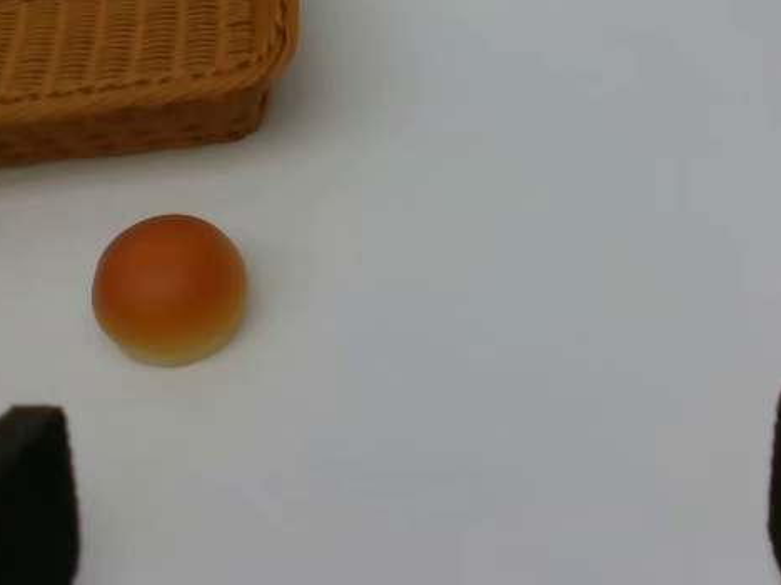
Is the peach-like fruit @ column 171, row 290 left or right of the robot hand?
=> left
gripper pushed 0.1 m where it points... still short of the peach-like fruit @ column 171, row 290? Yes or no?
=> yes
